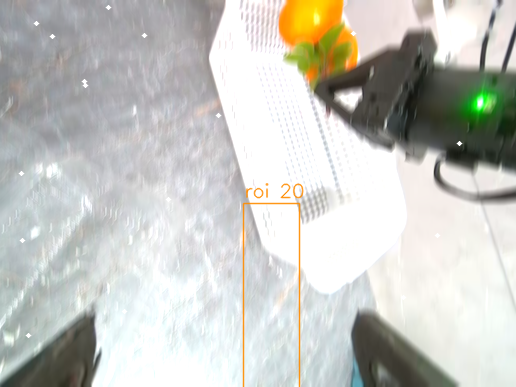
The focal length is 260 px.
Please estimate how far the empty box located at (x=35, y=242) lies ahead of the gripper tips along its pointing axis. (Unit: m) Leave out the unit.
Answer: 0.117
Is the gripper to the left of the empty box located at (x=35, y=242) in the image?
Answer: no
